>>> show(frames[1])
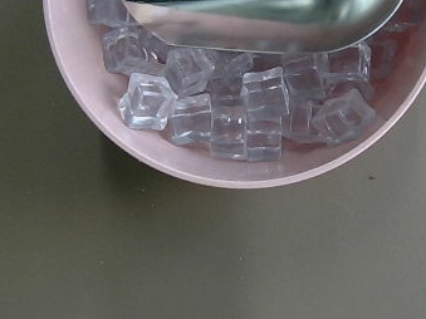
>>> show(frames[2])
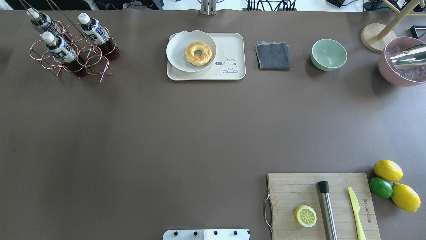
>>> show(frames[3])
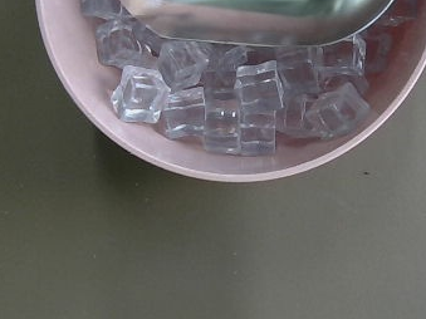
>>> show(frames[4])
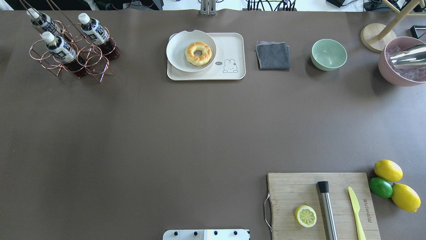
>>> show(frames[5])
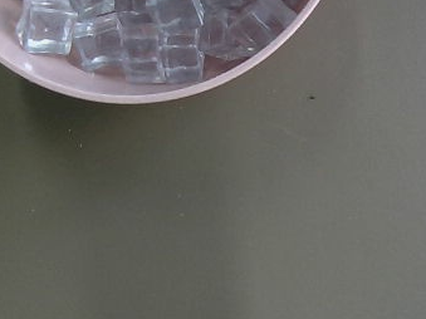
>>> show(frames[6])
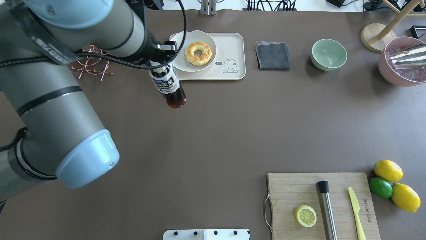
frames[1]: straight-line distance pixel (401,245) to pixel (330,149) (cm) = 10.0
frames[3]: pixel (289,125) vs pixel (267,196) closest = pixel (289,125)
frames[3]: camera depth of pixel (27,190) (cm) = 39.5
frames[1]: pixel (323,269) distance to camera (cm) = 36.6
